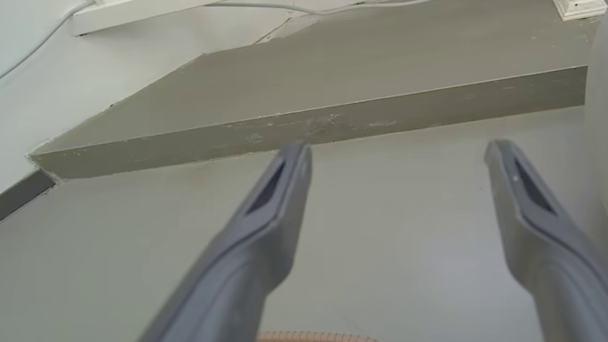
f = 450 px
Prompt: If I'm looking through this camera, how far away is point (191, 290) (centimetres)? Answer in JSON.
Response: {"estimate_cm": 7.6}

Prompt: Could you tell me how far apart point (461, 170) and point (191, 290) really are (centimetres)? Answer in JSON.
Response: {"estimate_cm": 57.1}

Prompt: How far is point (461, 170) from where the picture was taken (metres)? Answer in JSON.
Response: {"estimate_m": 0.596}

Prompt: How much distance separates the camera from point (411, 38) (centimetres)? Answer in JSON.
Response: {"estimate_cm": 72.8}

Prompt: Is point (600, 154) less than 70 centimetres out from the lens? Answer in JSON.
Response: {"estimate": true}

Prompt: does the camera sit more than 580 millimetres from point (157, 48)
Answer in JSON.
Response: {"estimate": true}

